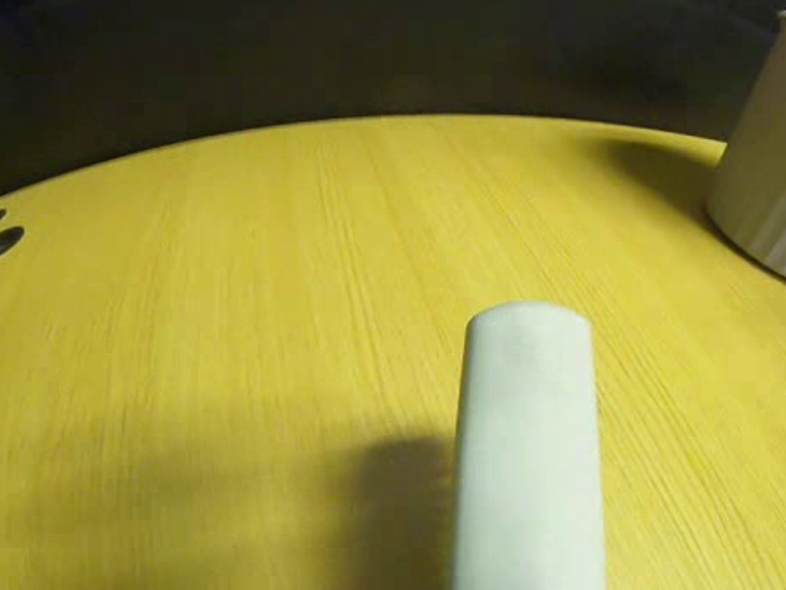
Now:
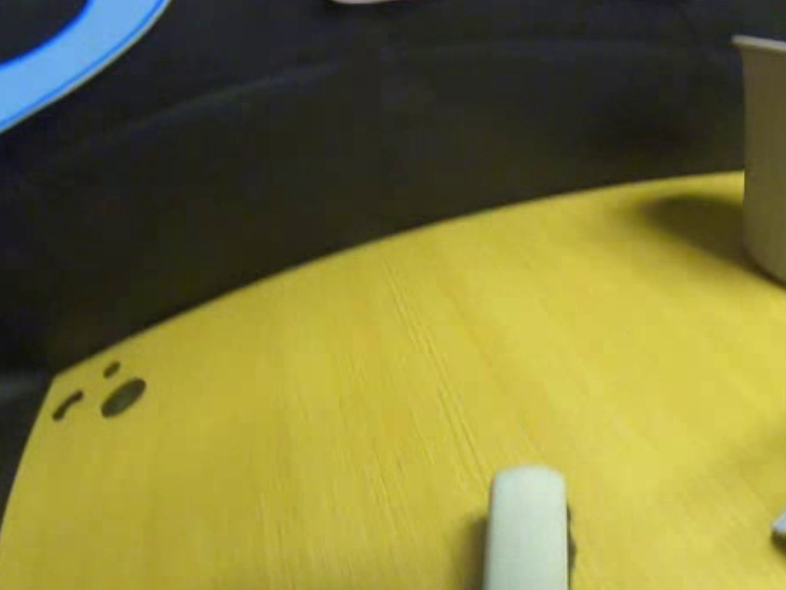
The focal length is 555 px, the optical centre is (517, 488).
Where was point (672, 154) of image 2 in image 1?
[654, 101]
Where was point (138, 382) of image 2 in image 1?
[15, 231]
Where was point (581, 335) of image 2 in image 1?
[522, 255]
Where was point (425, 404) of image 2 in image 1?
[331, 297]
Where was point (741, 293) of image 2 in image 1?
[696, 251]
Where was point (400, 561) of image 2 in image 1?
[274, 477]
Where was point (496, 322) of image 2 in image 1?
[429, 224]
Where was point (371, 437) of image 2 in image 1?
[261, 325]
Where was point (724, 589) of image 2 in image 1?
[644, 558]
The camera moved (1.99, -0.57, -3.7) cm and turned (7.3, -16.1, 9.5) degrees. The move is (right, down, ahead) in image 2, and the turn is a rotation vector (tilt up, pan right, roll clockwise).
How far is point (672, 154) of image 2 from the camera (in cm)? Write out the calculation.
Match in image 1: (654, 101)
Lens distortion: too large to triangulate
Depth ≈ 39.7 cm
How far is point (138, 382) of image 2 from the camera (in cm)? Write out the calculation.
Match in image 1: (15, 231)
Lens distortion: too large to triangulate
Depth ≈ 33.6 cm
